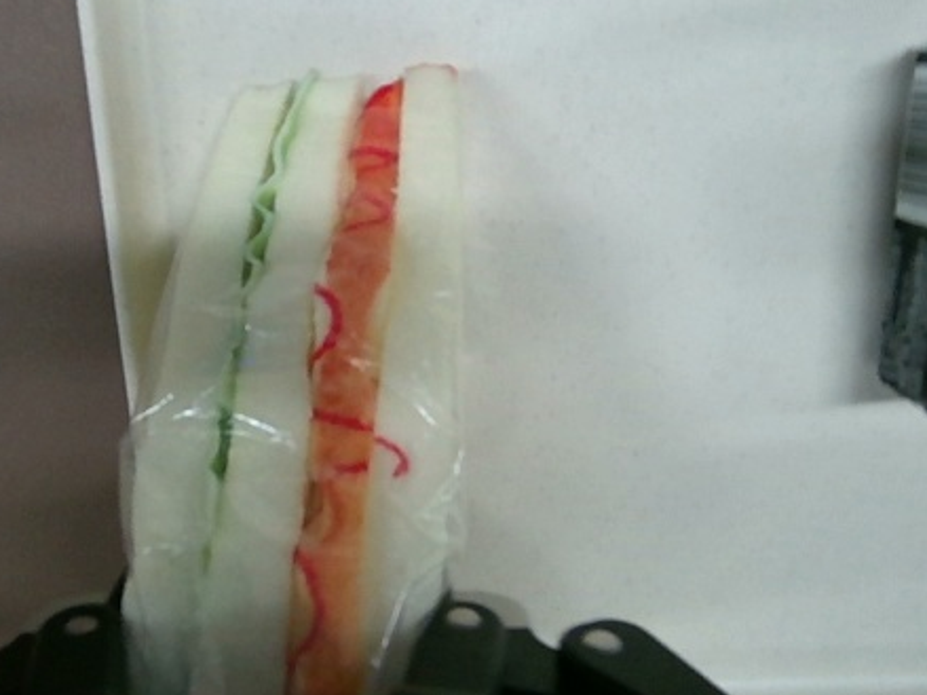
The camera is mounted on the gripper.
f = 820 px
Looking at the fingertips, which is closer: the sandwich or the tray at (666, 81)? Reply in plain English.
The answer is the sandwich.
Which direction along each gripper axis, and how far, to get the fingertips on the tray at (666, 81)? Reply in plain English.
The gripper should go 7.1 cm right, 9.2 cm up and 2.9 cm forward.
